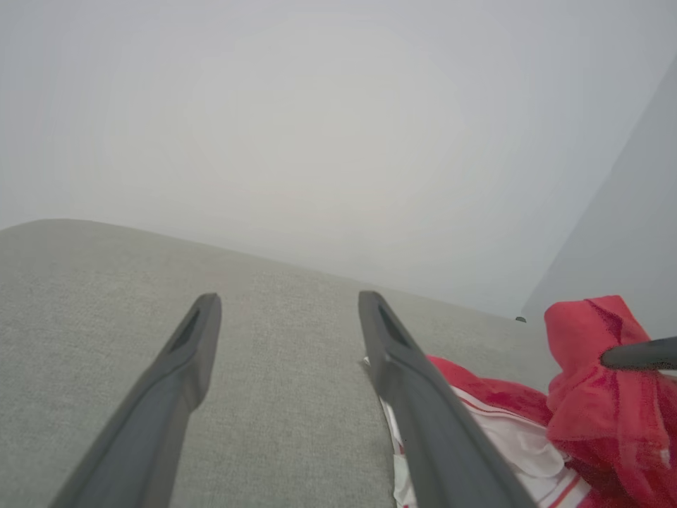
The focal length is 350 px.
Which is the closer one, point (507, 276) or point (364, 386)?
point (364, 386)

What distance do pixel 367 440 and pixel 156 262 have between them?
29.2cm

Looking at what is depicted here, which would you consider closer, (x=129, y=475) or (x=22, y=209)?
(x=129, y=475)

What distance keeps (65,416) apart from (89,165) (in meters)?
0.534

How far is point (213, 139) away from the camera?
1.851 ft

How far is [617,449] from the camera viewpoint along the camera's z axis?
0.667 feet

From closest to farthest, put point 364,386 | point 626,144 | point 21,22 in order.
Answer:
point 364,386 < point 21,22 < point 626,144

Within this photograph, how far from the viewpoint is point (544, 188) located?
668 millimetres

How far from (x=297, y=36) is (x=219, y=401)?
513 mm

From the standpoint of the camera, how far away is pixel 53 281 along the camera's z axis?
30.2 cm

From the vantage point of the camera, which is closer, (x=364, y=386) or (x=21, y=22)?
(x=364, y=386)

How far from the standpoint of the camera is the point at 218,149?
574 millimetres

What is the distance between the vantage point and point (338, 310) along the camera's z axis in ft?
1.278

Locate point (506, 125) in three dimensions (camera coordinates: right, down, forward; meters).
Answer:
(0.280, -0.215, 0.607)

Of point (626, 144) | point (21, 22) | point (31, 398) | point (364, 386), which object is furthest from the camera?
point (626, 144)

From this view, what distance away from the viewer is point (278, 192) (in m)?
0.618

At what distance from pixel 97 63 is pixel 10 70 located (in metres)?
0.164

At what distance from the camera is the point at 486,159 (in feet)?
2.072

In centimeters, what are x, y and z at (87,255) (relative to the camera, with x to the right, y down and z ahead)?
(-28.1, 0.3, 35.5)

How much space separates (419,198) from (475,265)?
19.3cm

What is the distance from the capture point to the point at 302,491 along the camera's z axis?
210mm

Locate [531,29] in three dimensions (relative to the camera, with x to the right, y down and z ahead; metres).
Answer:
(0.294, -0.342, 0.543)

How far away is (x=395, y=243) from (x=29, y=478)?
1.999 feet
